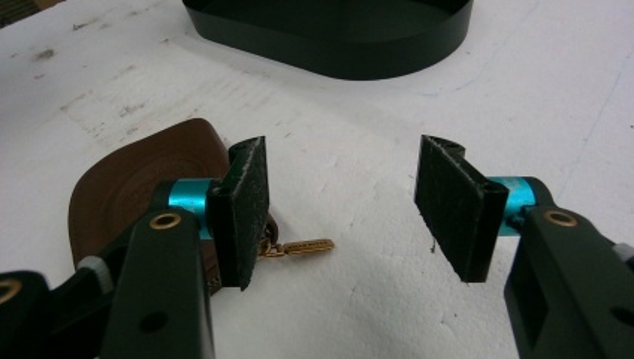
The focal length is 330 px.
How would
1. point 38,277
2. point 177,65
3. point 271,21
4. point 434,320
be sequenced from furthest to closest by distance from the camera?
point 271,21 → point 177,65 → point 434,320 → point 38,277

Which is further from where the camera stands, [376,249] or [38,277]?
[376,249]

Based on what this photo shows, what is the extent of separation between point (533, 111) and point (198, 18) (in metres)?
0.292

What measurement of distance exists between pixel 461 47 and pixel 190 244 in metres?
0.250

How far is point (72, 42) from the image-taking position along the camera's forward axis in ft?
1.257

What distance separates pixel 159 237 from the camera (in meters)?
0.067

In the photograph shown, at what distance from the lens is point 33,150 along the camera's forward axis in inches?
10.00

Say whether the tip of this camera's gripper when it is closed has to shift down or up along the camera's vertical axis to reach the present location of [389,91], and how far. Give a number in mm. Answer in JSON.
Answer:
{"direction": "up", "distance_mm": 66}

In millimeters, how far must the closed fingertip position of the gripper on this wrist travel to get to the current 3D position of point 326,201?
62

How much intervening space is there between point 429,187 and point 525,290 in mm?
41

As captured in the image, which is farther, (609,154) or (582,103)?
(582,103)

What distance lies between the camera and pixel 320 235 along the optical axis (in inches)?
6.37

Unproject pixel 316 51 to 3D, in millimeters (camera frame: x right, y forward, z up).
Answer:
(0, 236, 93)

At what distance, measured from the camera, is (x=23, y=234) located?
0.198 metres

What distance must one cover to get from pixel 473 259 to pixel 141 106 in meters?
0.273

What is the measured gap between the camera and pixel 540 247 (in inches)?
2.59

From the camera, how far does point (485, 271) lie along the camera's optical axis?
82 millimetres

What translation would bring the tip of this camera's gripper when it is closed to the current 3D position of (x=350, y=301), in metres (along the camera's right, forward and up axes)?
(0.006, 0.027, -0.046)

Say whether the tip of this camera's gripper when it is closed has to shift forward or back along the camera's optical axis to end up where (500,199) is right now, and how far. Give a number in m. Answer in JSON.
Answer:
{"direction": "back", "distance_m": 0.038}

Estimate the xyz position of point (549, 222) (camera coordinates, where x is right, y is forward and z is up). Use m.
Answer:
(0.050, 0.070, -0.009)

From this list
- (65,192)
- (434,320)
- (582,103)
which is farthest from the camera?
(65,192)

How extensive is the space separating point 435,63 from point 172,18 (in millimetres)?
309

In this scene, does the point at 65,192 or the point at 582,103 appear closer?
the point at 582,103

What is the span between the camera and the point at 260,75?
0.266 metres

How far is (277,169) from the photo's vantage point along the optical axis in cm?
19.6

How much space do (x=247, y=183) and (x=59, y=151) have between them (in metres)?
0.240

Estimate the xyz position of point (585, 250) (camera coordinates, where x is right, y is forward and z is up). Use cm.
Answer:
(5.2, 6.2, -1.4)
